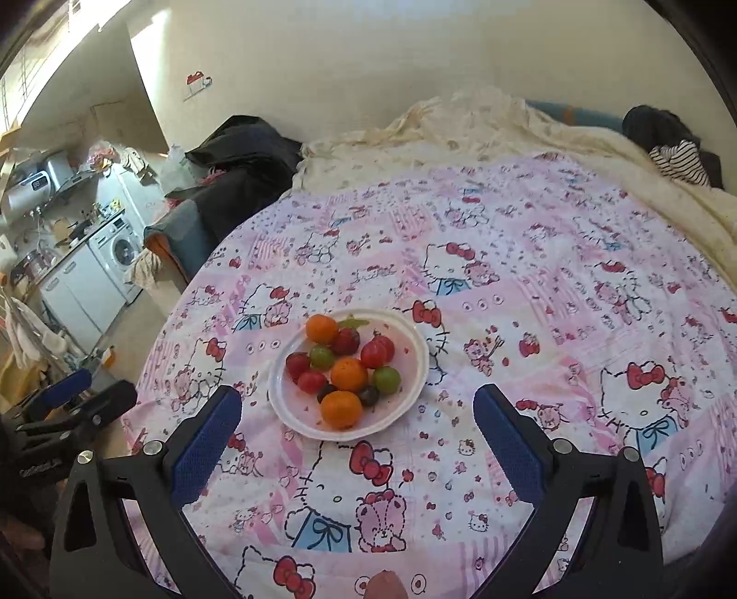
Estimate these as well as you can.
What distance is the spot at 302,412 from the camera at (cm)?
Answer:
31.5
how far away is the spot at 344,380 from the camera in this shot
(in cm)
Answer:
31.1
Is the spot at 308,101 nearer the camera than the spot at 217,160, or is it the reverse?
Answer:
spot at 217,160
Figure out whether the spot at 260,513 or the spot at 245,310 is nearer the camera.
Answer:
spot at 260,513
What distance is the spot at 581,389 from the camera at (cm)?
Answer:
21.8
